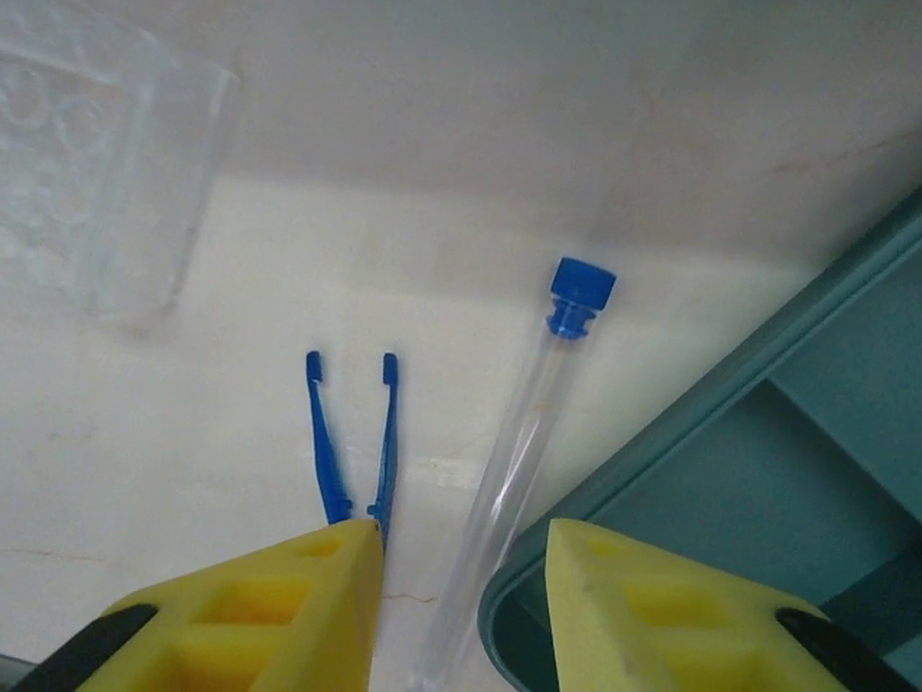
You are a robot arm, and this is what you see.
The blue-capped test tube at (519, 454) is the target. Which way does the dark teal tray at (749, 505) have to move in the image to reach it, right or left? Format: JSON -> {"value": "left"}
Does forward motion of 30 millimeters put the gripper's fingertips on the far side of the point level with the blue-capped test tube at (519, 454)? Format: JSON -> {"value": false}
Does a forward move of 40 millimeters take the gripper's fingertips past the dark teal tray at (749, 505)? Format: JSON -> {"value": false}
